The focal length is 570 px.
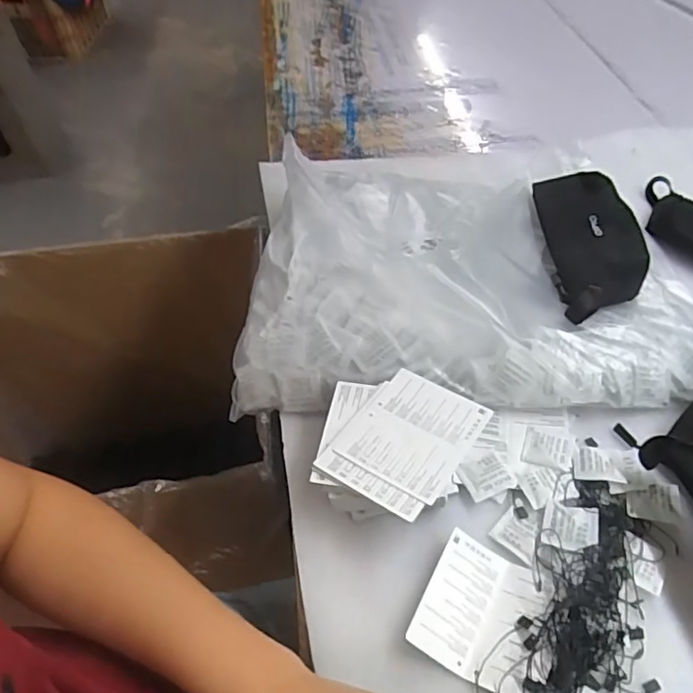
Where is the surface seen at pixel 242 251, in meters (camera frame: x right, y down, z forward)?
(-0.178, -0.164, 1.038)

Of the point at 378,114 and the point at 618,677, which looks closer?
the point at 618,677

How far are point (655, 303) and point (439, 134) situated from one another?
1.541ft

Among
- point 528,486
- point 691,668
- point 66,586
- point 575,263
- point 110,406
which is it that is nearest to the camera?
point 66,586

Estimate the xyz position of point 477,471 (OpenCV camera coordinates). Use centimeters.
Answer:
(11.0, 10.5, 46.2)

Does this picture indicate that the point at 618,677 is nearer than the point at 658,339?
Yes

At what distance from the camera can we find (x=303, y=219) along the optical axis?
2.067 feet

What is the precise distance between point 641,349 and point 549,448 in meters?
0.13

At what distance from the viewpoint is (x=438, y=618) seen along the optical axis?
14.97 inches

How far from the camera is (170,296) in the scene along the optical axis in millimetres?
1072

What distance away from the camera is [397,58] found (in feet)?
3.67

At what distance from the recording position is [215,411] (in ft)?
4.09

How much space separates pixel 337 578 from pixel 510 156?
672mm

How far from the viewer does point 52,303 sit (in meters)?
1.06

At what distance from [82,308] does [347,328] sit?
0.73 m

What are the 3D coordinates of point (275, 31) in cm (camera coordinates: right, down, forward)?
(-13.1, -60.1, 115.9)

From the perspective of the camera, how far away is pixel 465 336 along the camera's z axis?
0.49 meters

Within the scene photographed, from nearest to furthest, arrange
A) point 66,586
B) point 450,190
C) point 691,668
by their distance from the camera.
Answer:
point 66,586 → point 691,668 → point 450,190

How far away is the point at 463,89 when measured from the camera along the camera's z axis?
1021mm

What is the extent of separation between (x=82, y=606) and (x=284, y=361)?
0.26 meters

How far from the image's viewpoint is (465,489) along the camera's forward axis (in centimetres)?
45.7

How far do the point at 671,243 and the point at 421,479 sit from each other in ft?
1.44
